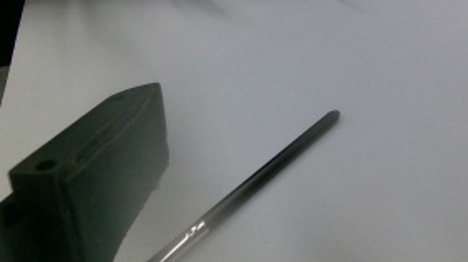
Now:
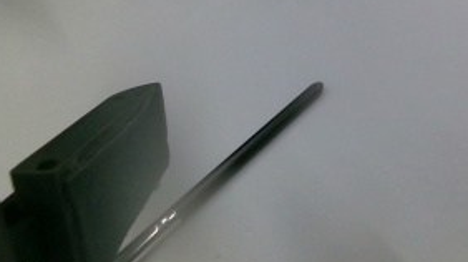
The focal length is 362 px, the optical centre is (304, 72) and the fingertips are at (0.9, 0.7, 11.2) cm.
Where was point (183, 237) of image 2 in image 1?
[211, 245]
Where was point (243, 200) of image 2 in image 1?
[264, 214]
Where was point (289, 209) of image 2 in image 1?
[306, 224]
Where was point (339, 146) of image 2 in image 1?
[353, 168]
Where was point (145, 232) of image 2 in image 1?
[176, 239]
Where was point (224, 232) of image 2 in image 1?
[248, 242]
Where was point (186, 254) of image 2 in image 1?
[213, 260]
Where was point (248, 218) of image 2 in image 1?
[268, 230]
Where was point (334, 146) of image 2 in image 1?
[348, 168]
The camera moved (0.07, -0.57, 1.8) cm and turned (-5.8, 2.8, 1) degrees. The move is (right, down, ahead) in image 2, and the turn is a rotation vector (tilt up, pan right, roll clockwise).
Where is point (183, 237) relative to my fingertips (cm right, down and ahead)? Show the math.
Same point in image 1: (211, 245)
Lens distortion: small
Without the rotation = (211, 245) rotated by (5.8, -2.8, -1) degrees = (199, 206)
Shift in y = 206 - 237 = -31 px
Pixels from centre = 206 - 72 = 134 px
Depth = (focal length × move down - pixels from centre × move ahead) / shift = (362 × (-0.57) - 134 × 1.8) / (-31) = (-206.34 - 241.2) / (-31) = -447.54 / (-31) = 14.4 cm
Right of the camera ≈ -4.9 cm
Down from the camera ≈ 6.7 cm
From the fingertips = (right, down, depth) - fingertips = (-4.9, 6.7, 14.4) - (0.9, 0.7, 11.2) = (-5.8, 6.0, 3.2) cm
Between the fingers? no
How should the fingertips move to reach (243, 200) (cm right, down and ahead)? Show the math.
Same point in image 1: (264, 214)
Lens distortion: small
Without the rotation = (264, 214) rotated by (5.8, -2.8, -1) degrees = (250, 175)
Shift in y = 175 - 200 = -25 px
Pixels from centre = 175 - 72 = 103 px
Depth = (focal length × move down - pixels from centre × move ahead) / shift = (362 × (-0.57) - 103 × 1.8) / (-25) = (-206.34 - 185.4) / (-25) = -391.74 / (-25) = 15.7 cm
Right of the camera = (x - centre x) × depth / focal length = (243 - 304) × 15.7 / 362 = -2.6 cm
Down from the camera = (y - centre y) × depth / focal length = (200 - 72) × 15.7 / 362 = 5.6 cm
From the fingertips = (right, down, depth) - fingertips = (-2.6, 5.6, 15.7) - (0.9, 0.7, 11.2) = (-3.5, 4.9, 4.5) cm
Between the fingers? no
